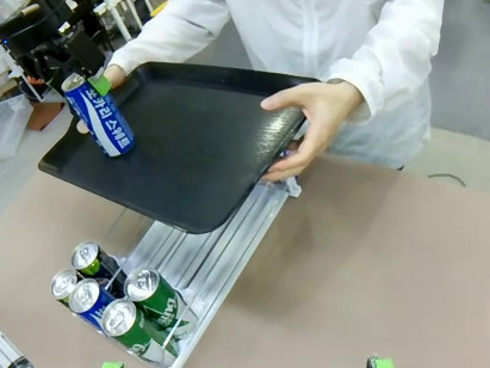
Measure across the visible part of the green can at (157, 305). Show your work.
Real size ≈ 5.0 cm
Edges: (147, 316), (173, 289)
Apparent size = sqrt((173 - 147)^2 + (316 - 289)^2) = 37 px
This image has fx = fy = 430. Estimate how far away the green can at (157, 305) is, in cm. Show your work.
Depth = focal length * real size / apparent size = 430 * 5.0 / 37 = 58.1 cm
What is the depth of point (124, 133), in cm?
61.3
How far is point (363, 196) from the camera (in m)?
0.698
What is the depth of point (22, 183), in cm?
270.5
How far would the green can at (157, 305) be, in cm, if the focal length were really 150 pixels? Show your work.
Depth = focal length * real size / apparent size = 150 * 5.0 / 37 = 20.3 cm
